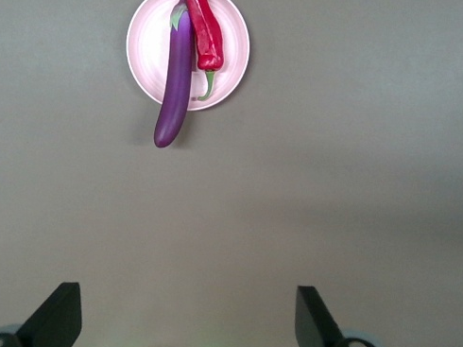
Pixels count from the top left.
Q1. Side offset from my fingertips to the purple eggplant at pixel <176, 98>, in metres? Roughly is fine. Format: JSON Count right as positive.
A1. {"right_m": -0.05}

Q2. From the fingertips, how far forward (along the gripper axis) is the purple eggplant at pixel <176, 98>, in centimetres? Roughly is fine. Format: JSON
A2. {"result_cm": 41}

